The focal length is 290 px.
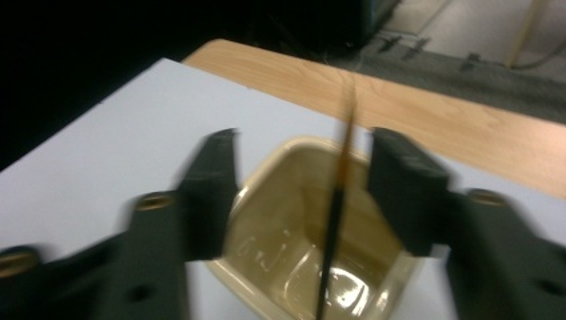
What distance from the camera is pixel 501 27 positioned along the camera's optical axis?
4.881 ft

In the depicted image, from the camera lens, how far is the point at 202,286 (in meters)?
0.225

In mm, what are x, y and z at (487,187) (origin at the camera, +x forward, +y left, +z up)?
(226, -161, -22)

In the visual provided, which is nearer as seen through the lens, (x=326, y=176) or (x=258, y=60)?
(x=326, y=176)

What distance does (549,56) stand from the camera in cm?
128.7

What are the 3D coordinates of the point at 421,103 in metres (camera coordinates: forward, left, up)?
(0.327, -0.157, 0.064)

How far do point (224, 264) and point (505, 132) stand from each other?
298mm

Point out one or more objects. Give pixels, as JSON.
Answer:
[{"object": "thin brush", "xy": [337, 200]}]

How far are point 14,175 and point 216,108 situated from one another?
0.271m

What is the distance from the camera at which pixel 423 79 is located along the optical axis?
1.371 m

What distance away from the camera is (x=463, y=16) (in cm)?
162.1

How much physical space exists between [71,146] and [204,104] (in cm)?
18.5

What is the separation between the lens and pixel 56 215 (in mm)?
308

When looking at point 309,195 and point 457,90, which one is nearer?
point 309,195

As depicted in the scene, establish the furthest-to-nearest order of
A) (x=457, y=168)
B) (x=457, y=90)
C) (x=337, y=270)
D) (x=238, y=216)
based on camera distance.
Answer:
(x=457, y=90), (x=457, y=168), (x=337, y=270), (x=238, y=216)

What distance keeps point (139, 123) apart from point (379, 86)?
312 millimetres

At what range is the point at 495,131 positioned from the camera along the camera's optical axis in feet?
0.931

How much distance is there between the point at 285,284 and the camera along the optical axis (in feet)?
0.685
